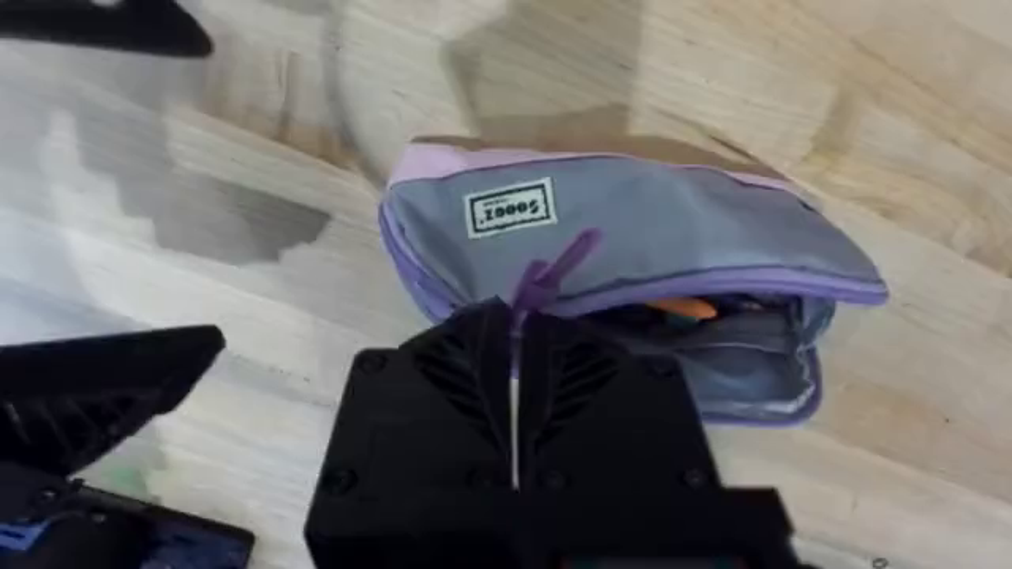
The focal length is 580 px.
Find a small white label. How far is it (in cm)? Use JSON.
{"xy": [511, 207], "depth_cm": 25.2}
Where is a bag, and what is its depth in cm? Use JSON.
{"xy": [585, 236], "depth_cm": 23.8}
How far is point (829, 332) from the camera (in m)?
0.34
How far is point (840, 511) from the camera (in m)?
0.41
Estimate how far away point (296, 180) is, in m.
0.30
